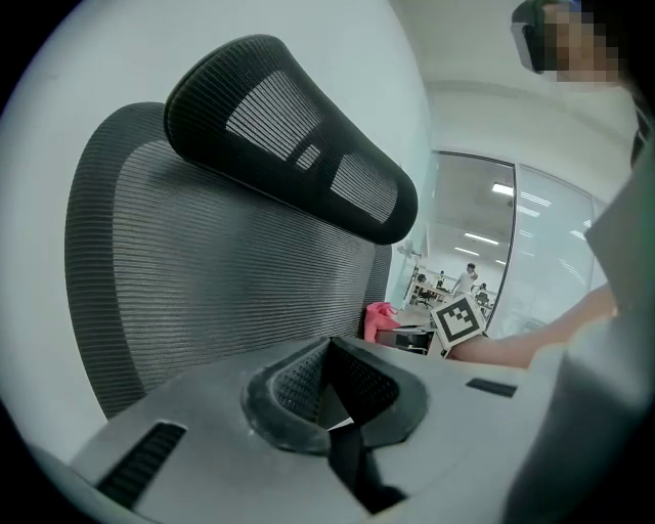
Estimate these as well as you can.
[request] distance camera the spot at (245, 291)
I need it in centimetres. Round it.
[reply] 15
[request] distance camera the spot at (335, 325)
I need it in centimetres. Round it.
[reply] 25
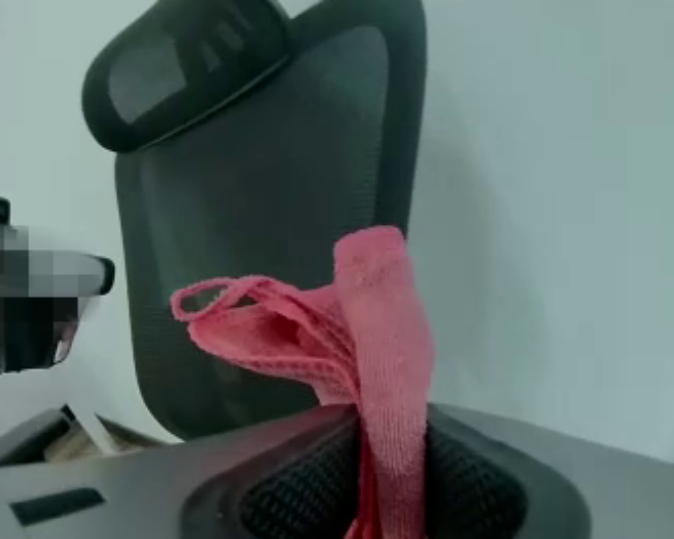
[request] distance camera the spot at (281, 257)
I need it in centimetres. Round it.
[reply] 30
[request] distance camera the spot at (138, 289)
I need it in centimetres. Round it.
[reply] 46
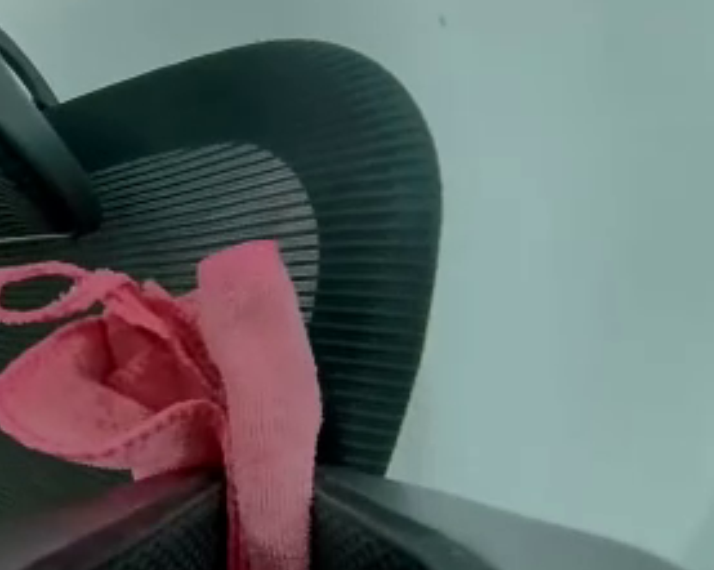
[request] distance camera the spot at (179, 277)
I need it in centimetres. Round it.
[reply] 13
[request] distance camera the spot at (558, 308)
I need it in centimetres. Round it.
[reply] 28
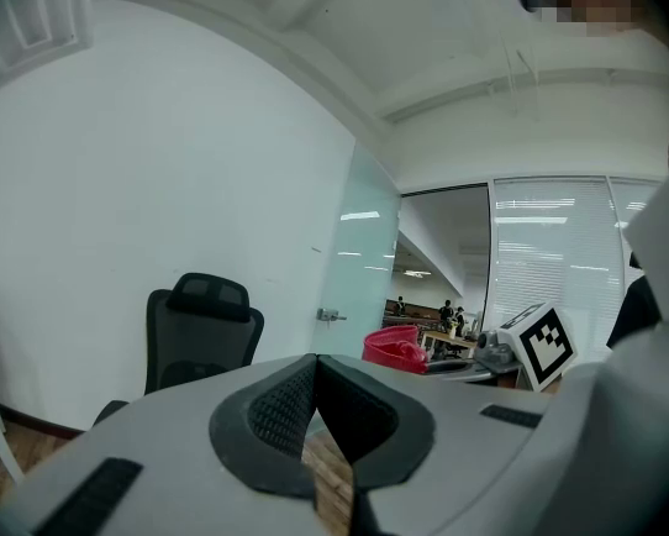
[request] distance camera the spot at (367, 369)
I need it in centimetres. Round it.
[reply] 9
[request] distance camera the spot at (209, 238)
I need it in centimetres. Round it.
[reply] 77
